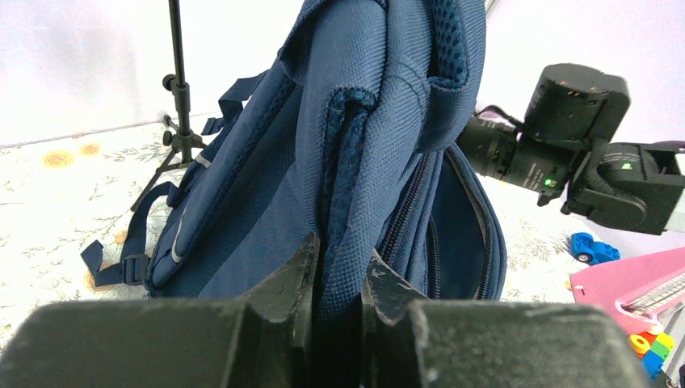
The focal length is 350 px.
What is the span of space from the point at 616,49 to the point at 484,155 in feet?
1.828

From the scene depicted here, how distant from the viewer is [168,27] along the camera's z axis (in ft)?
1.564

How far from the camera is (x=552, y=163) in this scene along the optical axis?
32.7 cm

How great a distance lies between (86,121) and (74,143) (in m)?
0.037

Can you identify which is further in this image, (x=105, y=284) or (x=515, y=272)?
(x=515, y=272)

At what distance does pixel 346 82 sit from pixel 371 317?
57 millimetres

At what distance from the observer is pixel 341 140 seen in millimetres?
95

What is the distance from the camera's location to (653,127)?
0.658 m

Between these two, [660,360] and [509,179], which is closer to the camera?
[509,179]

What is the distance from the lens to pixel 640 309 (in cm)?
55.1

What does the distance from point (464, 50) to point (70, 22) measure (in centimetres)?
50.3

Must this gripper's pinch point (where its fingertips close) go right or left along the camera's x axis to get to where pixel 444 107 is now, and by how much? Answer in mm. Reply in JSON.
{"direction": "right", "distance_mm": 32}

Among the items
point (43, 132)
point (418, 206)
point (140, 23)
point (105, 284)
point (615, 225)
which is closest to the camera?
point (418, 206)

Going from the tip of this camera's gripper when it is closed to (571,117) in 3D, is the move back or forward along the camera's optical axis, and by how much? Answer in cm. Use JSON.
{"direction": "forward", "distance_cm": 14.4}

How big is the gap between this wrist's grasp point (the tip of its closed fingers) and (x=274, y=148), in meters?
0.058

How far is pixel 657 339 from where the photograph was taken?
57.7cm

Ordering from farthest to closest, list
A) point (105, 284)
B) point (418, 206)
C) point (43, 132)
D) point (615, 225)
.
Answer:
1. point (43, 132)
2. point (105, 284)
3. point (615, 225)
4. point (418, 206)

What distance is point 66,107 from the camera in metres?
0.482

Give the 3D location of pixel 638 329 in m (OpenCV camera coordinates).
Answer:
(0.489, 0.219, 0.571)

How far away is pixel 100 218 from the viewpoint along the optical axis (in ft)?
1.503

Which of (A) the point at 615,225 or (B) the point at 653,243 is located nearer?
(A) the point at 615,225

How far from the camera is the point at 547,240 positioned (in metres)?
0.702

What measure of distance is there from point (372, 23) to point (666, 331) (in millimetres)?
846

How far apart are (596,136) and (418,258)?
0.249 metres

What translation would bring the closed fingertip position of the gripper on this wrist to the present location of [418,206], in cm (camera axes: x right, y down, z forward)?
(3.6, -1.5, 0.7)

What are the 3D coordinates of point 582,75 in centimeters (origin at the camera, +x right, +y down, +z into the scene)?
(20.3, -10.4, 29.3)

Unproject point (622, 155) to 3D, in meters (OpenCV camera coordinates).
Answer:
(0.260, -0.039, 0.321)
